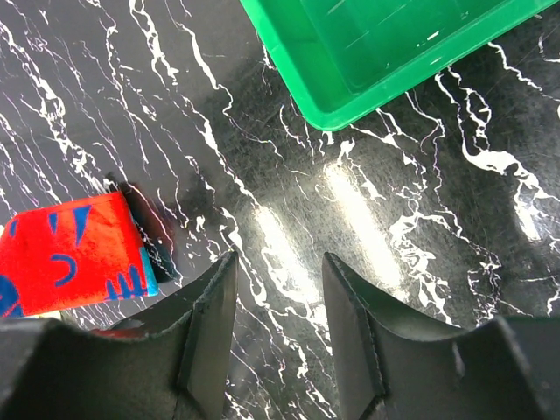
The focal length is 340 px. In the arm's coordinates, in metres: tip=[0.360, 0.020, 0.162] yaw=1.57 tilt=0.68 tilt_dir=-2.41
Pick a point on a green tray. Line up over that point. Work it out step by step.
Green tray: pixel (346, 56)
Spot straight below the gripper: (371, 174)
Error right in the image ≈ -0.022 m
Error up in the image ≈ 0.086 m
Image right, in the arm's axes = (cos(yaw), sin(yaw)) = (cos(1.57), sin(1.57)) = (0.001, 1.000)
Image up, in the arm's axes = (-sin(yaw), cos(yaw)) = (-1.000, 0.001)
Move = error right * image right + error up * image up = -0.022 * (0.001, 1.000) + 0.086 * (-1.000, 0.001) = (-0.086, -0.022) m
New position = tip + move = (0.360, 0.020) + (-0.086, -0.022) = (0.274, -0.002) m
Length of the move = sqrt((-0.086)^2 + (-0.022)^2) = 0.089 m
Lined up to begin with (within 0.02 m)? 0.089 >= 0.02, so no
